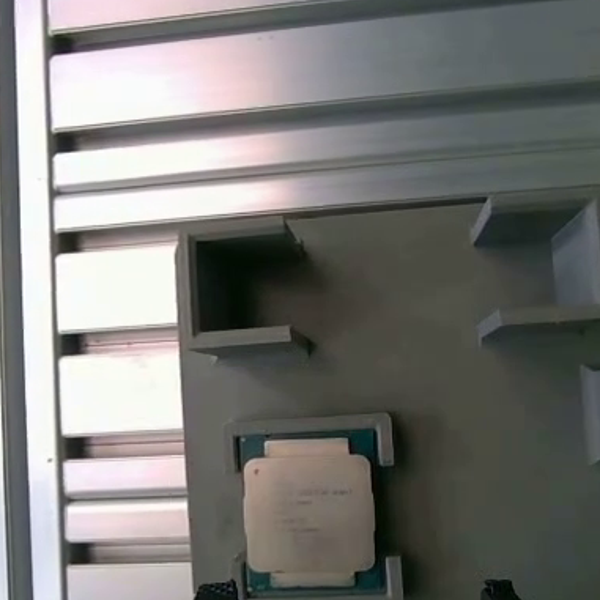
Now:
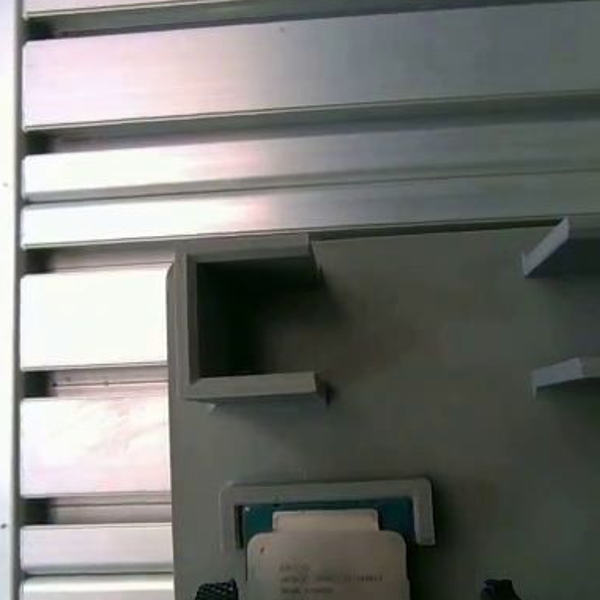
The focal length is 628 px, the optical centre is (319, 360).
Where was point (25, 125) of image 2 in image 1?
[54, 127]
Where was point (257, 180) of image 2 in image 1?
[247, 169]
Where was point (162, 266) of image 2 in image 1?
[173, 244]
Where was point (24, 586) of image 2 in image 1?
[68, 509]
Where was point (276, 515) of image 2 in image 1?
[267, 444]
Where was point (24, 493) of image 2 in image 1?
[65, 433]
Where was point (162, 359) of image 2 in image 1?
[174, 321]
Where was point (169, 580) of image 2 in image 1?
[183, 501]
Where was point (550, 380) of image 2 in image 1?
[487, 330]
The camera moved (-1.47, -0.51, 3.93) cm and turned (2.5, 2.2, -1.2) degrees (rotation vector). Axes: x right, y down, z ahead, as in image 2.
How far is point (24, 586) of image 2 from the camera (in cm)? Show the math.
Match in image 1: (68, 509)
Lens distortion: small
Corrected for the turn = (68, 509) rotated by (-2.5, -2.2, 1.2) degrees = (33, 535)
Disparity in y = 535 − 586 = -51 px
Pixels from centre = 535 − 360 = 175 px
Depth = (focal length × move down − pixels from centre × move ahead) ÷ disparity = (628 × (-0.51) − 175 × 3.93) ÷ (-51) = (-320.28 − 687.75) ÷ (-51) = -1008.03 ÷ (-51) = 19.8 cm
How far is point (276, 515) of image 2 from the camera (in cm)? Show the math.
Match in image 1: (267, 444)
Lens distortion: small
Corrected for the turn = (267, 444) rotated by (-2.5, -2.2, 1.2) degrees = (240, 471)
Disparity in y = 471 − 515 = -44 px
Pixels from centre = 471 − 360 = 111 px
Depth = (focal length × move down − pixels from centre × move ahead) ÷ disparity = (628 × (-0.51) − 111 × 3.93) ÷ (-44) = (-320.28 − 436.23) ÷ (-44) = -756.51 ÷ (-44) = 17.2 cm
